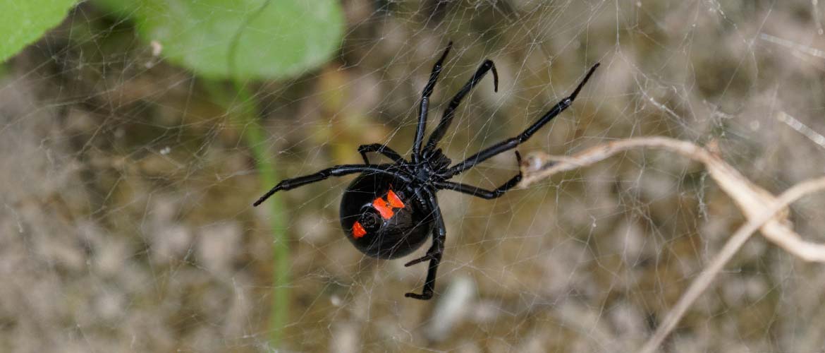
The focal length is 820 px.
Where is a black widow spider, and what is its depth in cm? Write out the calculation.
Position in the image: (414, 183)
Endpoints: (347, 238), (597, 64)
Span in pixels = √((597 - 347)² + (238 - 64)²) = 305 px
Actual span ≈ 2.7 cm
Distance from the camera = focal length · actual span / span in pixels = 820 · 2.7 / 305 = 7.3 cm
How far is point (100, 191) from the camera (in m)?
0.086
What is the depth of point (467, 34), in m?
0.080
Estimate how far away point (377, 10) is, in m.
0.083
